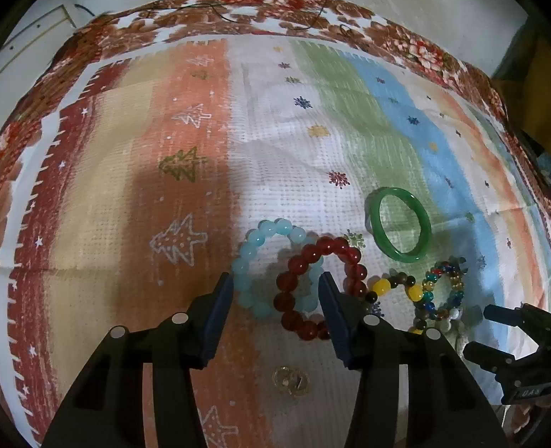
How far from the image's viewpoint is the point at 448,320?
0.478 ft

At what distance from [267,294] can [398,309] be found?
0.348 ft

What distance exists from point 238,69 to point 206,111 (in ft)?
0.359

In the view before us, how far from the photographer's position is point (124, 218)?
14.2 centimetres

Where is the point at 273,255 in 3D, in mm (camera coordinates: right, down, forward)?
(-1, 22, 149)

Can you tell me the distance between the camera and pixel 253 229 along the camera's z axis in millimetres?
154

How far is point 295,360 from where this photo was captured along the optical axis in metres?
0.121

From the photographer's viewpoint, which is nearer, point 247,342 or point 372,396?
point 372,396

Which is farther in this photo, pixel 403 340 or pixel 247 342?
pixel 247 342

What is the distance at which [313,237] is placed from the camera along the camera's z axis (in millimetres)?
160

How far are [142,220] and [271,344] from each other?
0.127 metres

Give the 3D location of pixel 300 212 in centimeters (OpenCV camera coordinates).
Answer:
(1.9, -0.9, 16.6)

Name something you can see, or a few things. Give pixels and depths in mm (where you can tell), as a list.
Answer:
- overlapping pale blue bead bracelet (252, 251)
- small gold earring (290, 379): 115 mm
- green bangle (401, 224)

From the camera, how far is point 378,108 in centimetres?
26.0

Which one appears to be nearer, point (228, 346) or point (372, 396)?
point (372, 396)

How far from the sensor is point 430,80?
428mm

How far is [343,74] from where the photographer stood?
287mm

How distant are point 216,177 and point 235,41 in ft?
1.062
